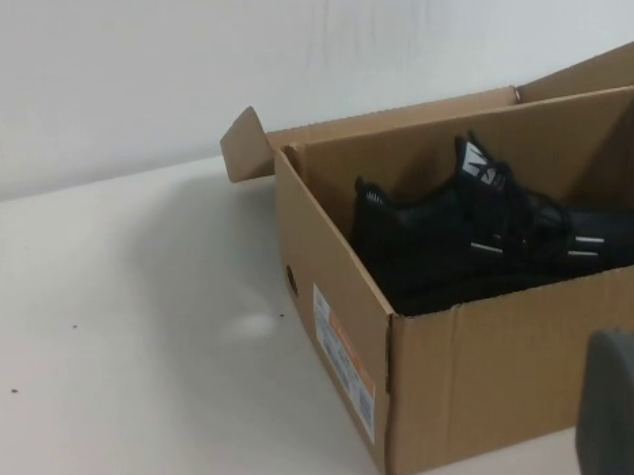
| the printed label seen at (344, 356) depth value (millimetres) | 514 |
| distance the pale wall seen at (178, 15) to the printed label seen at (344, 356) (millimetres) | 387 |
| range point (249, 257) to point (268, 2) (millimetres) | 249 |
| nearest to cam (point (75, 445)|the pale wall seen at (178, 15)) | point (75, 445) |
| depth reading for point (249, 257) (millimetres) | 697 |
